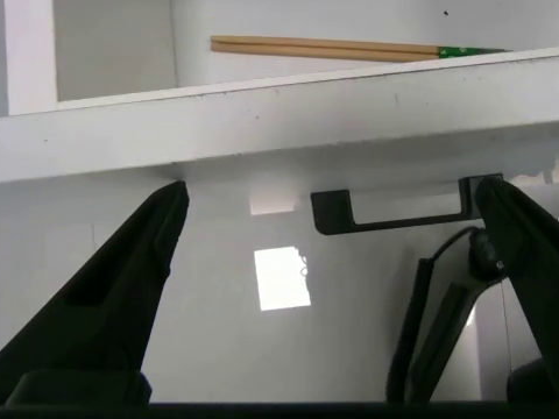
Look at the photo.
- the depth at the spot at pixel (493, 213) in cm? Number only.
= 11.0
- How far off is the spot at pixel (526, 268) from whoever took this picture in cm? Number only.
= 9.5
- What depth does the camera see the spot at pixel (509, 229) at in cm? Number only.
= 10.1
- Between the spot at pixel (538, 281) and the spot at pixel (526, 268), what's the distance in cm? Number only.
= 0.6
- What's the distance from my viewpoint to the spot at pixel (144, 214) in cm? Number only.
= 10.9
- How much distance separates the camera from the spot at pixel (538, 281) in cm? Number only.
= 9.0
